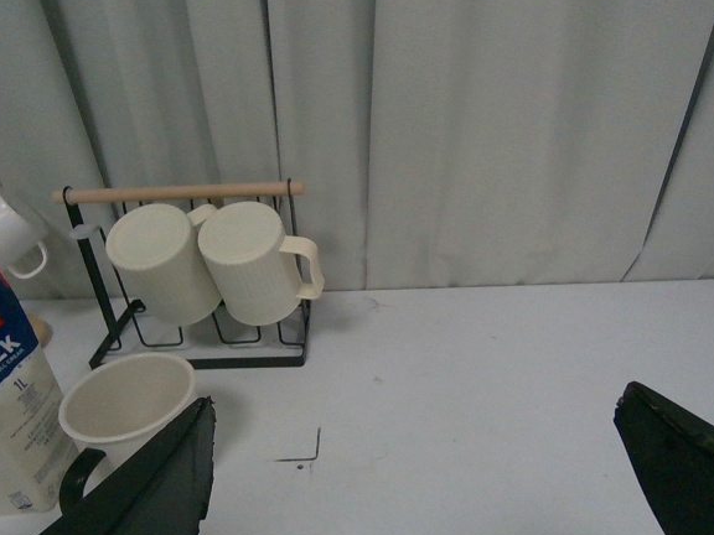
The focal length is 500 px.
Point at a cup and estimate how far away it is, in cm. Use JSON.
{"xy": [247, 249], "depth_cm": 42.4}
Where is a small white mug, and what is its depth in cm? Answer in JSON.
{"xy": [6, 230], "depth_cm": 49.2}
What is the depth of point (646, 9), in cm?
45.2
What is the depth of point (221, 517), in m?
0.370
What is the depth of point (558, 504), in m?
0.373
